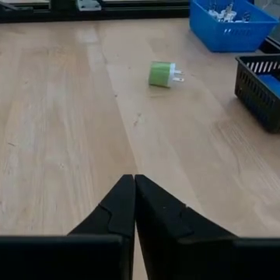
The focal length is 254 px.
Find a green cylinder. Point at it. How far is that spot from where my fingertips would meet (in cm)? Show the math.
Where the fingertips would meet: pixel (132, 184), depth ~ 10.9 cm
Green cylinder: pixel (161, 75), depth ~ 36.7 cm
Ahead = object depth - fingertip depth = 36.7 - 10.9 = 25.8 cm
Right of the fingertips ~ 6.7 cm
Down from the fingertips ~ -11.5 cm
Distance = sqrt(ahead**2 + right**2 + down**2) = sqrt(25.8**2 + 6.7**2 + (-11.5)**2) = 29.0 cm
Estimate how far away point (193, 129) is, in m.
0.309
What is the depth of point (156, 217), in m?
0.071
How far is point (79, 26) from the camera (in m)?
0.543
